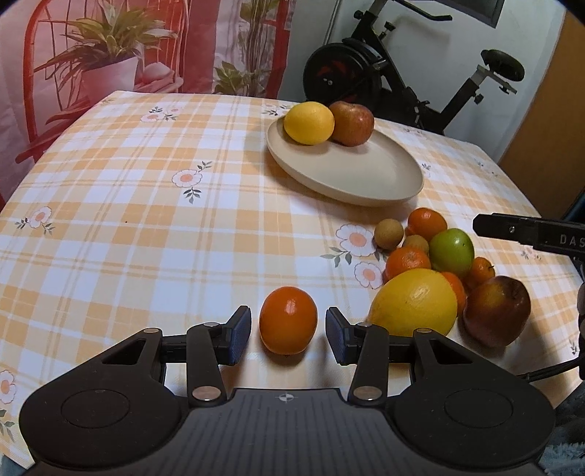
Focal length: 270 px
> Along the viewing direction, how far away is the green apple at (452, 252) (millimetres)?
Approximately 208 mm
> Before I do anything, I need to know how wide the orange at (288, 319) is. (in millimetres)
Approximately 32 mm
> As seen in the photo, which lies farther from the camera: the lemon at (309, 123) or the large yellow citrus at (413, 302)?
The lemon
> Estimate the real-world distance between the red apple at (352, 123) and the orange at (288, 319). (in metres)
Approximately 0.277 m
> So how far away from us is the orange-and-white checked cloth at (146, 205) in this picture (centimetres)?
Approximately 22.7 cm
